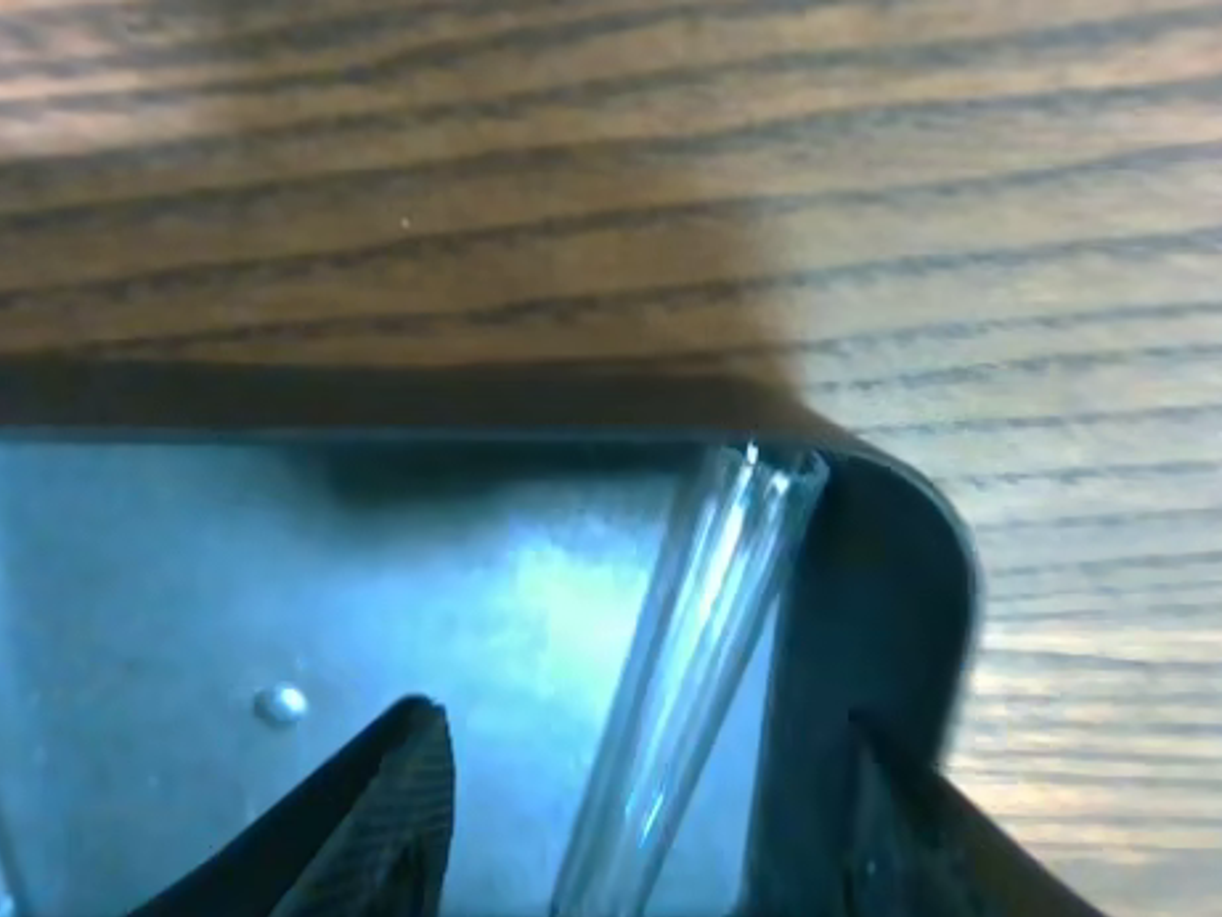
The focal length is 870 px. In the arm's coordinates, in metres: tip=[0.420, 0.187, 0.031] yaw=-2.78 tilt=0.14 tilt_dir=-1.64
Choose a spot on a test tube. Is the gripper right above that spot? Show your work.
Test tube: pixel (751, 491)
Spot straight below the gripper: (623, 591)
Error right in the image ≈ 0.018 m
Error up in the image ≈ 0.018 m
Image right, in the arm's axes = (cos(yaw), sin(yaw)) = (cos(-2.78), sin(-2.78)) = (-0.935, -0.354)
Image up, in the arm's axes = (-sin(yaw), cos(yaw)) = (0.354, -0.935)
Move = error right × image right + error up × image up = 0.018 × (-0.935, -0.354) + 0.018 × (0.354, -0.935) = (-0.010, -0.023) m
New position = tip + move = (0.420, 0.187) + (-0.010, -0.023) = (0.410, 0.164) m
Length of the move = √((-0.010)² + (-0.023)²) = 0.025 m
Lined up (within 0.02 m)? 0.025 ≥ 0.02, so no
